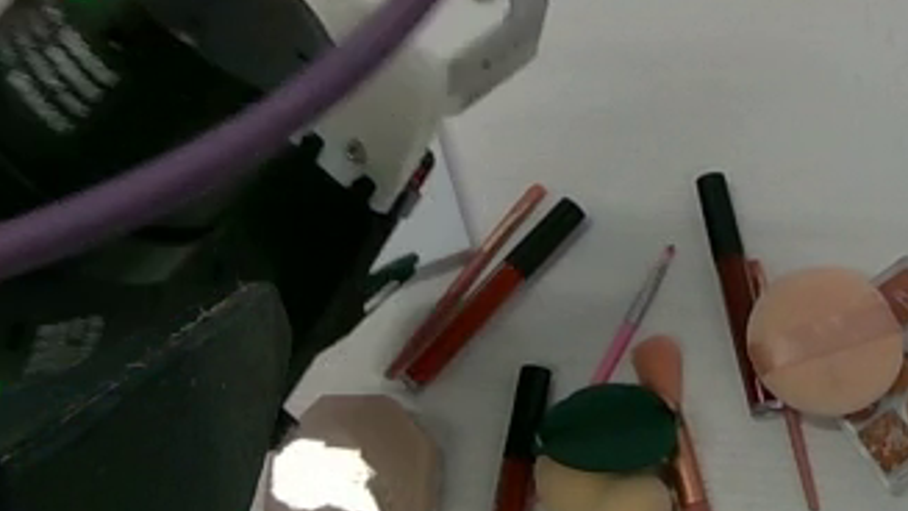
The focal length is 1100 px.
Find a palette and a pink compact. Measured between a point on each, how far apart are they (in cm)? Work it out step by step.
Palette: pixel (901, 434), depth ~ 41.5 cm
Pink compact: pixel (826, 337), depth ~ 42.0 cm
Gap in the image plane ~ 4.6 cm
Depth gap = 42.0 - 41.5 = 0.5 cm
Distance = sqrt(gap in the image plane**2 + depth gap**2) = sqrt(4.6**2 + 0.5**2) = 4.6 cm
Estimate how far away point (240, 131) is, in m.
0.181
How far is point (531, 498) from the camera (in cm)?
43.0
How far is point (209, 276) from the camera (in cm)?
25.0
